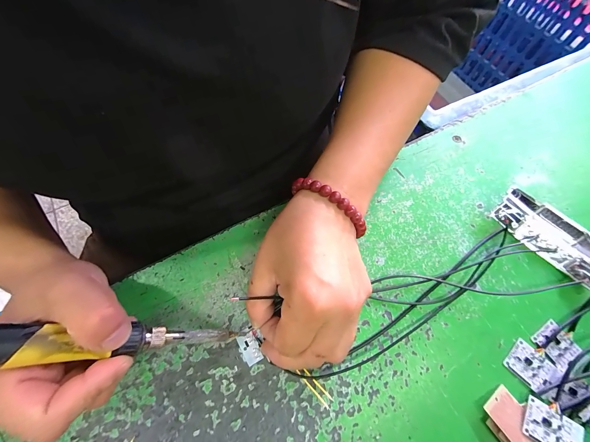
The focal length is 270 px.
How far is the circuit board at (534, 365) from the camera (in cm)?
19.5
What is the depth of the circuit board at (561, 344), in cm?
20.2
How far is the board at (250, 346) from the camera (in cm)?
20.1
